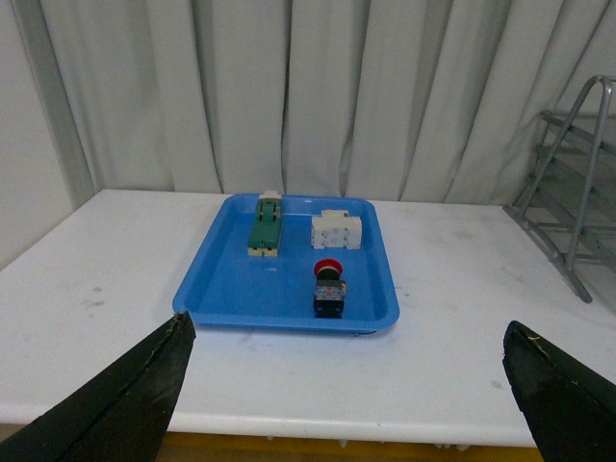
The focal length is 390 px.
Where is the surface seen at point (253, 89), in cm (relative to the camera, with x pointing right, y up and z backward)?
(-8.9, 24.1, -63.0)

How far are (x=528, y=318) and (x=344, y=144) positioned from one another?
398mm

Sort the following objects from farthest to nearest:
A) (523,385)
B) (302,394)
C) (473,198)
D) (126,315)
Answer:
(473,198) → (126,315) → (302,394) → (523,385)

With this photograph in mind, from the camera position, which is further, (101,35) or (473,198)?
(473,198)

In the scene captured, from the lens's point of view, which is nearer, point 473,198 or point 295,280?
point 295,280

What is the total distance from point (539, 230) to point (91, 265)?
716 mm

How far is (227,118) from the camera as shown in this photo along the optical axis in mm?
659

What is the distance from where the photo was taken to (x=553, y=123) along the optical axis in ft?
2.046

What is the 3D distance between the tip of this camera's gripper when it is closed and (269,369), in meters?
0.329

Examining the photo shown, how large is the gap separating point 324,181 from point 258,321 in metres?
0.368

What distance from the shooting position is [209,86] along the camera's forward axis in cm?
63.3

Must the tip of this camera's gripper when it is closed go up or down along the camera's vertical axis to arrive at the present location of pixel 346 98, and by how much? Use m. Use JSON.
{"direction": "up", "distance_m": 0.250}

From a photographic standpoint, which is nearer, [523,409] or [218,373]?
[523,409]

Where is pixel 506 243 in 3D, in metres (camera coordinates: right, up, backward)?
(0.332, -0.012, -0.638)

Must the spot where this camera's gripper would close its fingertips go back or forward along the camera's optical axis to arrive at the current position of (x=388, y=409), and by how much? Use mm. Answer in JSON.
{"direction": "forward", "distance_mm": 267}

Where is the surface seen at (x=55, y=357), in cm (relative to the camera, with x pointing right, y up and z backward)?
(-27.1, -13.0, -40.9)

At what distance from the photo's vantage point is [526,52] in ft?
1.907

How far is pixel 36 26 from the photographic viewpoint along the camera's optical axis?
22.86 inches

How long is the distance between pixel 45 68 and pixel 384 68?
53.9 centimetres

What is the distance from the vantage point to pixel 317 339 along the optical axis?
444 mm

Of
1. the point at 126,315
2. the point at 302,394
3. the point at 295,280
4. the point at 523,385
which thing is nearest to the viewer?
the point at 523,385

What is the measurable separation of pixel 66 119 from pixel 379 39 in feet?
1.773

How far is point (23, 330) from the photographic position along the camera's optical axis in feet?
1.442

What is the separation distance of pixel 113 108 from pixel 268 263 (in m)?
0.390

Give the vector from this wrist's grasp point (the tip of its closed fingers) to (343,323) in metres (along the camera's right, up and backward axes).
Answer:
(0.031, -0.076, -0.328)

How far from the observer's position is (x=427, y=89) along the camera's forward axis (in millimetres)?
629

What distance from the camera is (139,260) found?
22.21 inches
